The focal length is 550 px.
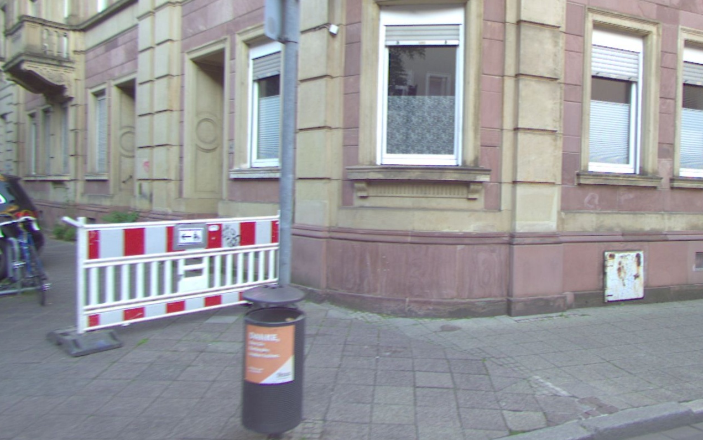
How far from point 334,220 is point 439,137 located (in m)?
1.61

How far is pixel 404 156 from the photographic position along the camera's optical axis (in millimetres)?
6605

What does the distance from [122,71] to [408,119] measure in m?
8.14

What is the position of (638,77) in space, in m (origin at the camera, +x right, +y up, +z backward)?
(3.96, 1.88, -7.22)

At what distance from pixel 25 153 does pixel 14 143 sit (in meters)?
0.94

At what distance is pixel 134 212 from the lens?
11184 millimetres

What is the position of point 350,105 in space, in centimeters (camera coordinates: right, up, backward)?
(0, 133, -662)

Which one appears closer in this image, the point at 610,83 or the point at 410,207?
the point at 410,207

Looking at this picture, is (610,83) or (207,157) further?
(207,157)

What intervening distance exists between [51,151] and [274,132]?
403 inches

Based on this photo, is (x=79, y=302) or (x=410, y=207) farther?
(x=79, y=302)

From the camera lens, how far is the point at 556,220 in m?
6.44

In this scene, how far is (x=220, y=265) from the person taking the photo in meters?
8.68

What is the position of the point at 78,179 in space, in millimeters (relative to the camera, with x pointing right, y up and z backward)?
(-6722, 975, -14237)

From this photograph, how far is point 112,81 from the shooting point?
41.3 ft

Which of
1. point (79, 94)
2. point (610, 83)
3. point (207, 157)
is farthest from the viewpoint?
point (79, 94)

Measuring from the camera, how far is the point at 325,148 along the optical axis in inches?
266

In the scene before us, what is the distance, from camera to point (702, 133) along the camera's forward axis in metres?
7.77

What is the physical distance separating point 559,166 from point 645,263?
1863 mm

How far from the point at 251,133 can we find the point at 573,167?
4.76 m

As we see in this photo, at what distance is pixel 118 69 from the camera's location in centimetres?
1237

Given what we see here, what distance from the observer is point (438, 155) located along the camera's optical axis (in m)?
6.53

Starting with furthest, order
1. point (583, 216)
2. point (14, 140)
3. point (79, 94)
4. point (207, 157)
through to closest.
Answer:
point (14, 140) → point (79, 94) → point (207, 157) → point (583, 216)
